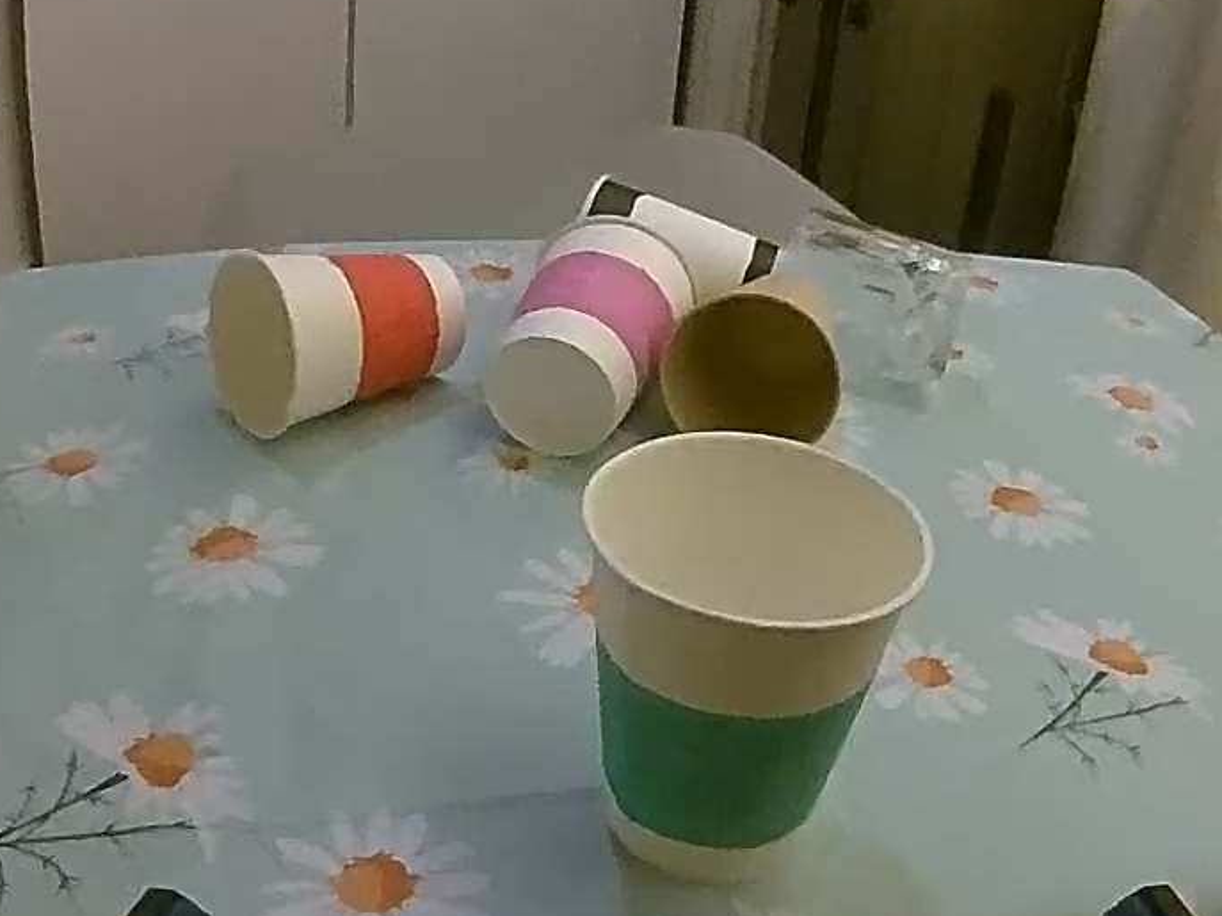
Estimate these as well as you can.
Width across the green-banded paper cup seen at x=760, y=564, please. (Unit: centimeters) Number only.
6.1
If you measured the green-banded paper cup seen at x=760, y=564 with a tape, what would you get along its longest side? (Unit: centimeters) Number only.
9.7
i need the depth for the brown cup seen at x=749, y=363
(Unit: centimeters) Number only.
43.6
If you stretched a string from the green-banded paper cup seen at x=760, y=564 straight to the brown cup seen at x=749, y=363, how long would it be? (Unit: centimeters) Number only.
19.5
